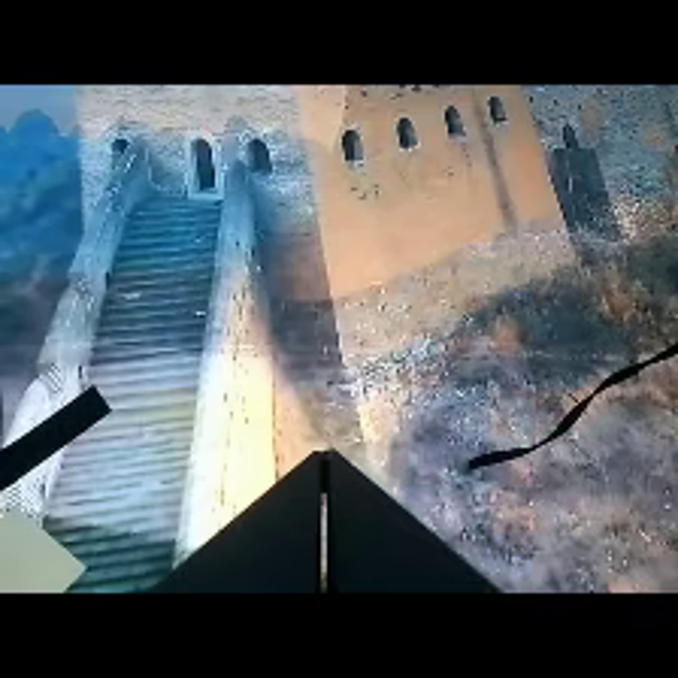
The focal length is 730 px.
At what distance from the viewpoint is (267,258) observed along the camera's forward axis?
54.0 centimetres

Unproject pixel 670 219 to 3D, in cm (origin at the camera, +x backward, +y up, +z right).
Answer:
(-55.5, 10.0, 27.0)

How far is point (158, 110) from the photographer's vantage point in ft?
1.90

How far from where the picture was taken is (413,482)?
48.7cm

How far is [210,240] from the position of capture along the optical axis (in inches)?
21.47

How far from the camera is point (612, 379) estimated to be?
51.3 cm

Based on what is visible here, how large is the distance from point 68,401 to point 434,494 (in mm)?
259

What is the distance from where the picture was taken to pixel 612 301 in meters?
0.53

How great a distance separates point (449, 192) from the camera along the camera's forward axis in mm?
557

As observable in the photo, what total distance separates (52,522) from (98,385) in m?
0.10

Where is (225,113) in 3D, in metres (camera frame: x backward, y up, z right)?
(-0.580, 0.189, -0.072)

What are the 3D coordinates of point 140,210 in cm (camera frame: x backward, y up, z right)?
(-55.3, 10.7, -13.3)

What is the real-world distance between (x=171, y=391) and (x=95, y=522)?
0.10 metres

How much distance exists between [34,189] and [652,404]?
481 millimetres

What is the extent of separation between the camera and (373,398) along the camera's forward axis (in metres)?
0.51

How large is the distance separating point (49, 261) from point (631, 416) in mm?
432

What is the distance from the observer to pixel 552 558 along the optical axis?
0.47 metres

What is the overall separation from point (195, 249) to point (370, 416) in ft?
0.59
